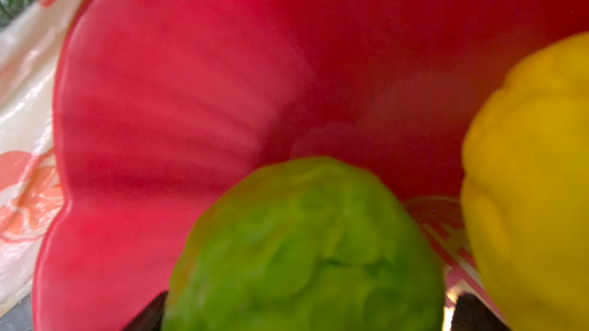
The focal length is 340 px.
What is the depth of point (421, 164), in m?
0.113
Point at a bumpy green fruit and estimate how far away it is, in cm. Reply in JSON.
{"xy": [304, 321], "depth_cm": 6.6}
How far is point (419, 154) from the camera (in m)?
0.113
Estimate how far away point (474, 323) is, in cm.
8.2
